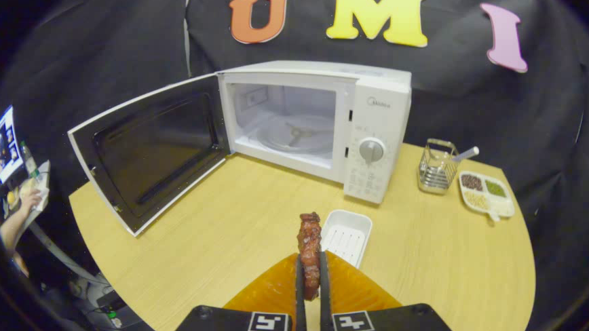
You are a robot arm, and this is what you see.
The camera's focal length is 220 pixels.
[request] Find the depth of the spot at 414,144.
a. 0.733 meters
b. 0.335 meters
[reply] a. 0.733 meters
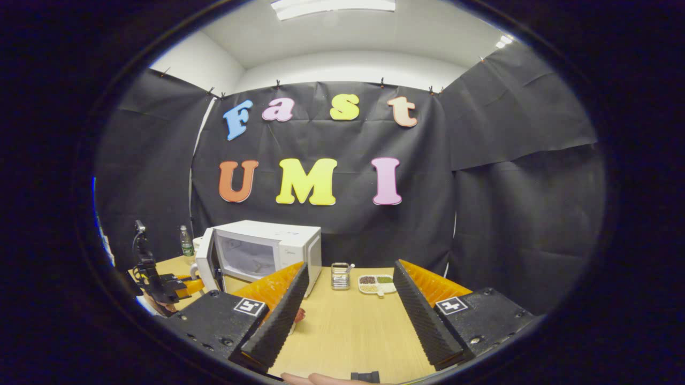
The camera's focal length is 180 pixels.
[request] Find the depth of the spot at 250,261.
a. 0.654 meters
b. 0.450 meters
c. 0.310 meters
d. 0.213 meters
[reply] a. 0.654 meters
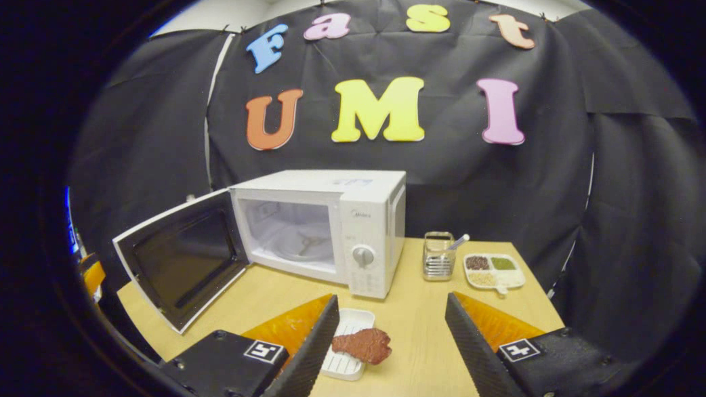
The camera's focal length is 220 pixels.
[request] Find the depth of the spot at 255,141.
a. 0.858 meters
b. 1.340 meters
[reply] a. 0.858 meters
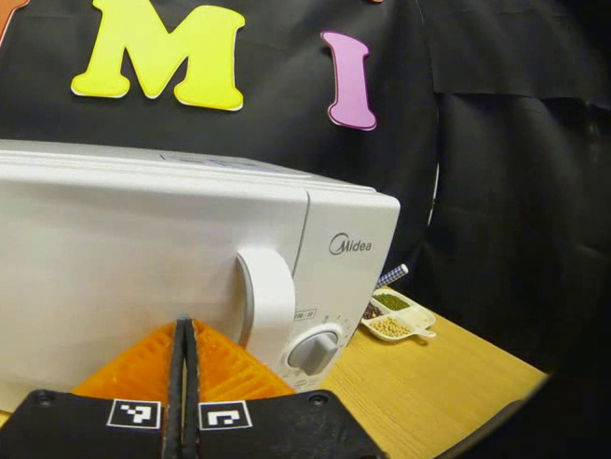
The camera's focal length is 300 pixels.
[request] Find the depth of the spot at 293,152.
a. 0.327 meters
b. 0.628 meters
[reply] b. 0.628 meters
